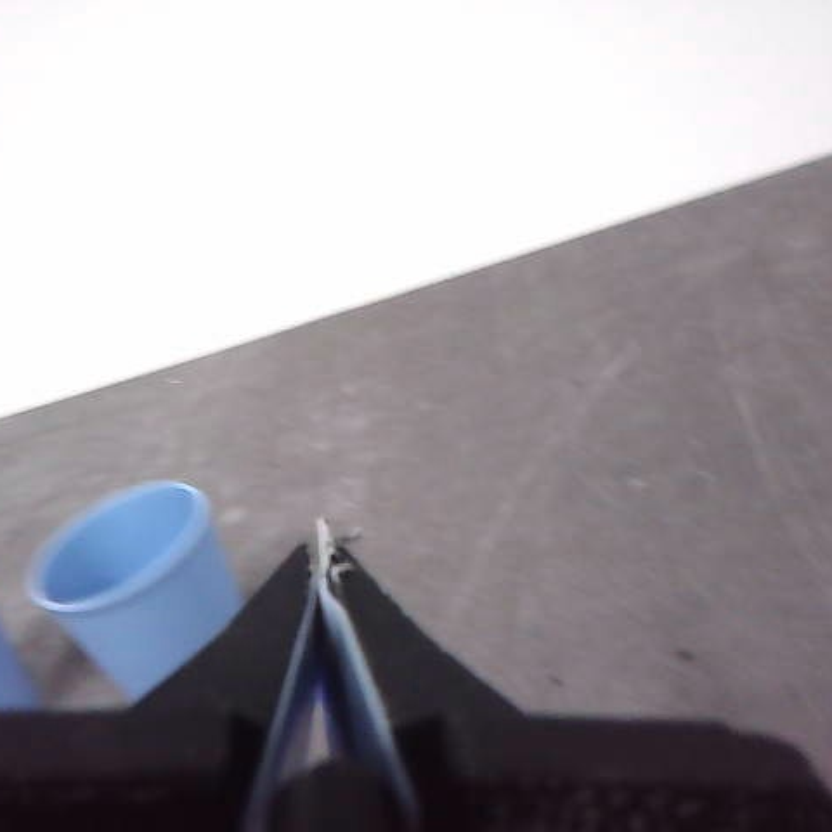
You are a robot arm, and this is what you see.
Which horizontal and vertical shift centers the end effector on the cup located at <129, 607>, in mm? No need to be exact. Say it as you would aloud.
Seventy-seven millimetres left, one hundred fifteen millimetres down
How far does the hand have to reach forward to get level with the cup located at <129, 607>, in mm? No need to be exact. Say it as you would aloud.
One hundred fifty millimetres
